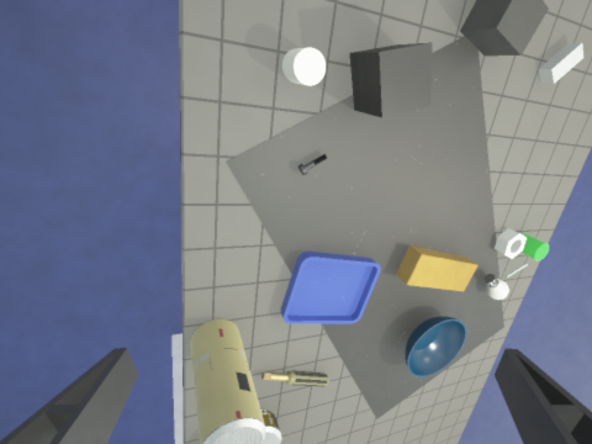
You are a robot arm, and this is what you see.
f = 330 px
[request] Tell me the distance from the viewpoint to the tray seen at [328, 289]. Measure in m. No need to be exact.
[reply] 0.42m.
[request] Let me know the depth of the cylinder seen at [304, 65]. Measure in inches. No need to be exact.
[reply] 11in.
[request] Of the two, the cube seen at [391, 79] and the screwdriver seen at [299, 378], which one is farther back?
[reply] The screwdriver.
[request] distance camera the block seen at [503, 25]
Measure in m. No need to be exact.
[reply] 0.30m.
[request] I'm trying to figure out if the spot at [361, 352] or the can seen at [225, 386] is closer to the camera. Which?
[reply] The can seen at [225, 386].
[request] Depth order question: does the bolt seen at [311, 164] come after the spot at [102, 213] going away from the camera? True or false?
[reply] False.
